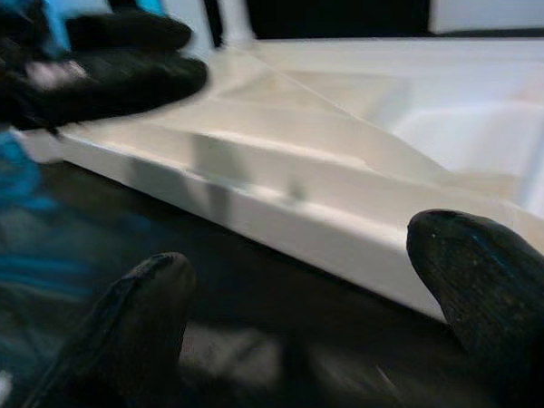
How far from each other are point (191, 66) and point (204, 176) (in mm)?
97

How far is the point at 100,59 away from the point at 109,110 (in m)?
0.017

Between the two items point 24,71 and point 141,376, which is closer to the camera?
point 141,376

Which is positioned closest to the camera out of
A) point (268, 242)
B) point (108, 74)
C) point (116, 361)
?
point (116, 361)

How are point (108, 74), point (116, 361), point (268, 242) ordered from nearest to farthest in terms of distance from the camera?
point (116, 361), point (108, 74), point (268, 242)

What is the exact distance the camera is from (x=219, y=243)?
0.238 m

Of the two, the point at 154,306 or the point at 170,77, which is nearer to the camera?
the point at 154,306

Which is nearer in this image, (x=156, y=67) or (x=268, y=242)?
(x=156, y=67)

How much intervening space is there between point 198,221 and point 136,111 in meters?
0.130

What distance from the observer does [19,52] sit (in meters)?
0.131

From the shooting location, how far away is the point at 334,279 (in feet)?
0.651

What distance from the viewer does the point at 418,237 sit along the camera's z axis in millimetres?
95

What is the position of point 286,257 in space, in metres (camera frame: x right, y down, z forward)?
(0.008, 0.031, 0.218)

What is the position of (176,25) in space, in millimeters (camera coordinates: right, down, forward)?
(-55, -102, 208)

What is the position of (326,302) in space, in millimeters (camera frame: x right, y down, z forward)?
(29, 51, 192)

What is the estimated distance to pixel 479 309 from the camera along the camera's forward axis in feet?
0.236

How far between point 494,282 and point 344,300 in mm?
127

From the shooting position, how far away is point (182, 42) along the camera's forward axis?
8.31 inches

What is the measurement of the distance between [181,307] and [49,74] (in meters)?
0.092

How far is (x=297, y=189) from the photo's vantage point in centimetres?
20.2

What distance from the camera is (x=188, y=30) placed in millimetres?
212

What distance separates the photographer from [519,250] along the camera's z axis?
0.229 ft

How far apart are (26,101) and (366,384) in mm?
173
